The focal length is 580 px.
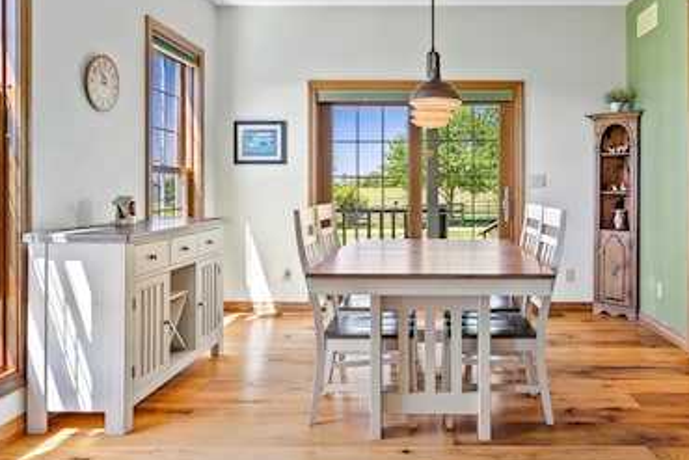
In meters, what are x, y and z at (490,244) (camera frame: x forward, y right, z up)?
(3.45, 0.90, -0.09)

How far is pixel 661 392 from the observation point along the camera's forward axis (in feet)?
9.78

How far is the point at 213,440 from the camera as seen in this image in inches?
110

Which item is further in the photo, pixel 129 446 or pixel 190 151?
pixel 190 151

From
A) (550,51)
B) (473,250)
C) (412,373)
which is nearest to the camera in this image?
(412,373)

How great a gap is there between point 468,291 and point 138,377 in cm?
164

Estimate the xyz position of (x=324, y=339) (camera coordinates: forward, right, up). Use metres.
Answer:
(2.85, -0.07, -0.51)

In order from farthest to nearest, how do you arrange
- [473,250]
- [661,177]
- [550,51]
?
[550,51]
[661,177]
[473,250]

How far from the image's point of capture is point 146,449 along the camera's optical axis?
8.99 ft

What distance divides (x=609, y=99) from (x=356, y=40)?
2.24 m

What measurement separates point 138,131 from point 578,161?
11.3 ft

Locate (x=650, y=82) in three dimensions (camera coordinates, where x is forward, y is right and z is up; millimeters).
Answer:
(4097, 2384, 1138)

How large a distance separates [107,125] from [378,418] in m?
2.21

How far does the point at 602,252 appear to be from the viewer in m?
4.65

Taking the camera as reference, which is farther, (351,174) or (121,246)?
(351,174)

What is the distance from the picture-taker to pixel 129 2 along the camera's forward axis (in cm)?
366

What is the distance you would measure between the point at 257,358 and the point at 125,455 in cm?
131

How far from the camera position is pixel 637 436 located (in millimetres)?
2510

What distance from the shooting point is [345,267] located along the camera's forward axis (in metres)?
2.71

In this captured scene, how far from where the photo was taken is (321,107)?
512 cm

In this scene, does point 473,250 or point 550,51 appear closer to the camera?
point 473,250

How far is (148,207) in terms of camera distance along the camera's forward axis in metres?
3.99

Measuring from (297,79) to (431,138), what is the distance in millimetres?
1287
